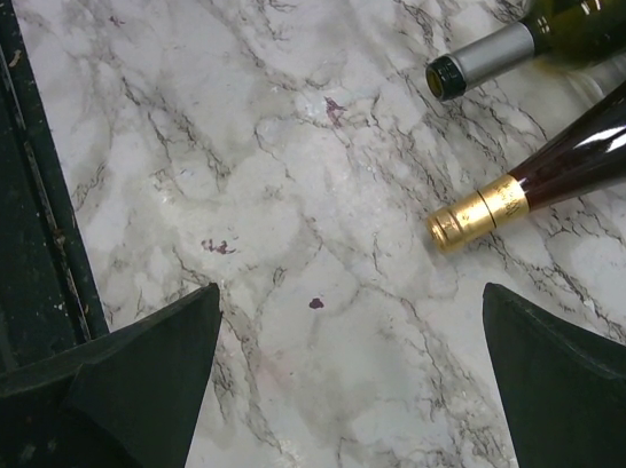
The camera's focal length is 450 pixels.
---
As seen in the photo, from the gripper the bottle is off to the right.
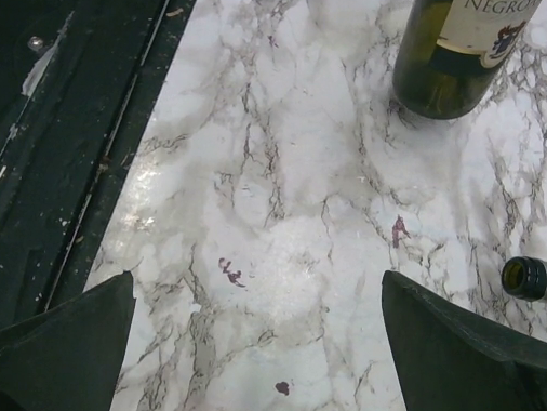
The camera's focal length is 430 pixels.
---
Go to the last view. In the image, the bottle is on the right.
